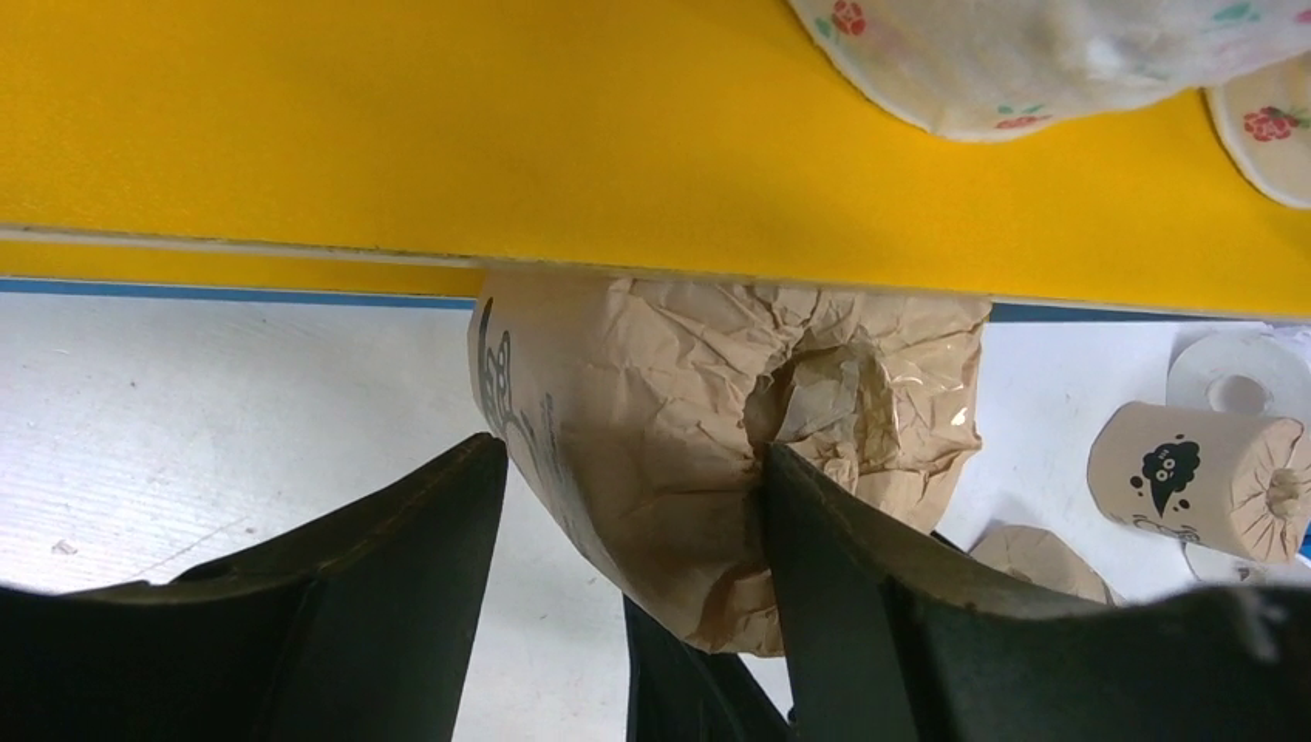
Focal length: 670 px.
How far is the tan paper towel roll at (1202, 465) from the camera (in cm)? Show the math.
Physical size ~ 9.9 cm
Edges: (1194, 541), (1208, 412)
Size in the image = sqrt((1208 - 1194)**2 + (541 - 412)**2) = 130 px
Depth = focal length * physical size / size in the image = 670 * 9.9 / 130 = 51.0 cm
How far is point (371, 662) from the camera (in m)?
0.084
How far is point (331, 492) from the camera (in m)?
0.338
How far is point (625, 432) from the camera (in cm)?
12.1
